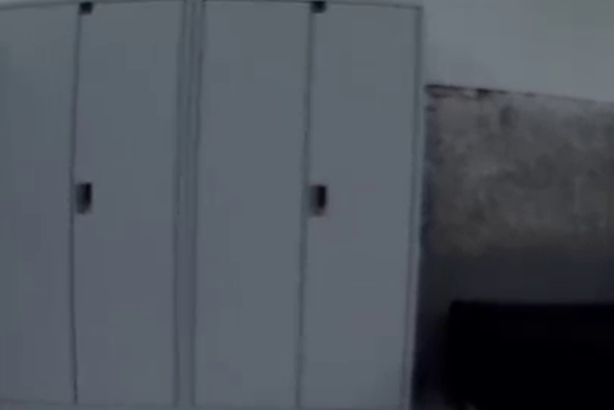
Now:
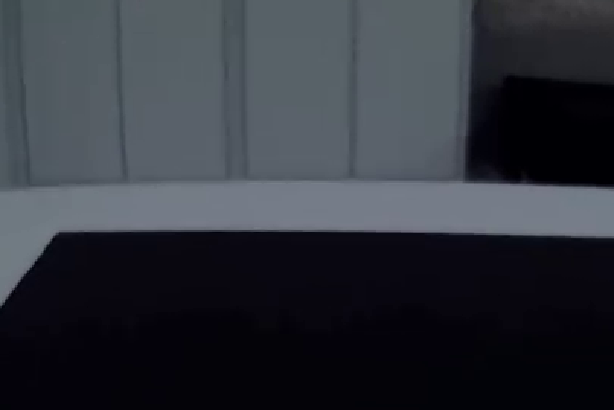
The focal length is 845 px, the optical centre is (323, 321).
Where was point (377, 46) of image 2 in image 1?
[325, 275]
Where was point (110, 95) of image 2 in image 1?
[63, 316]
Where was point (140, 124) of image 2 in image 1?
[92, 347]
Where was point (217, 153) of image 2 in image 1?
[166, 381]
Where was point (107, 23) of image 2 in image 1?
[61, 242]
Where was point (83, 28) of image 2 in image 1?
[37, 245]
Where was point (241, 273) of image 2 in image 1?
out of view
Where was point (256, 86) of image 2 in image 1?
[206, 314]
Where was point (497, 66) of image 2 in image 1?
[443, 291]
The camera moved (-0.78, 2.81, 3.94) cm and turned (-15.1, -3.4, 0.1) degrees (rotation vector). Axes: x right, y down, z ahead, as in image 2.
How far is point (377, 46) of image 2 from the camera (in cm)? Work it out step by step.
Same point in image 1: (325, 275)
Lens distortion: too large to triangulate
Depth by eye ≈ 335.1 cm
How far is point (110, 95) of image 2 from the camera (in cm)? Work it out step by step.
Same point in image 1: (63, 316)
Lens distortion: too large to triangulate
Depth by eye ≈ 343.0 cm
